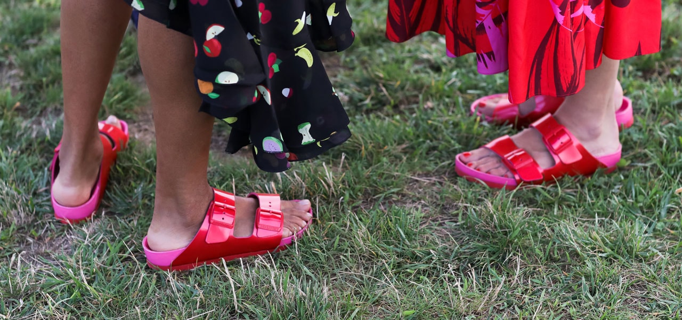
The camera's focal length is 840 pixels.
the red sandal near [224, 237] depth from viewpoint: 121.7 cm.
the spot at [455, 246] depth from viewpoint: 124.4 cm.
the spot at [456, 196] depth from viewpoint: 135.9 cm.
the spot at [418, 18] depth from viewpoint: 133.1 cm.
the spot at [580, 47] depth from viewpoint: 118.5 cm.
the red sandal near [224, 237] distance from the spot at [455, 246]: 34.0 cm.
